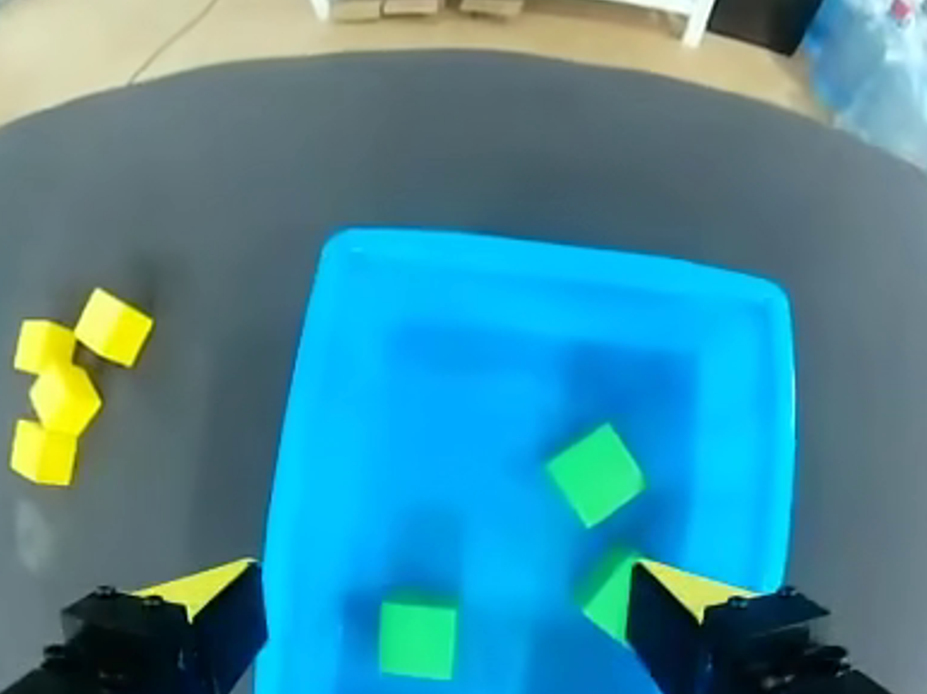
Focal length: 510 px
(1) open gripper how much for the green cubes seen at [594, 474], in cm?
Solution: Around 3.0 centimetres
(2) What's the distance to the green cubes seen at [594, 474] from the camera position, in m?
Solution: Around 0.183 metres
